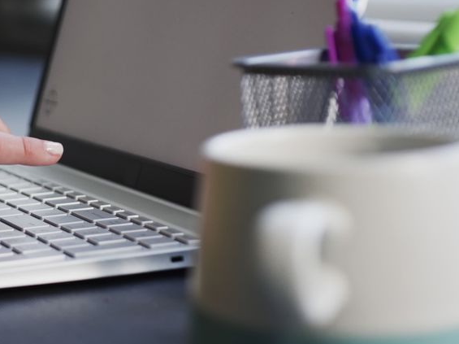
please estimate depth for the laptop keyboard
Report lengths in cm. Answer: approx. 96.9cm
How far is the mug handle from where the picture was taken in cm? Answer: approx. 63.5cm
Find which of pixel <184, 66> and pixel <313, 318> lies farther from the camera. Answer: pixel <184, 66>
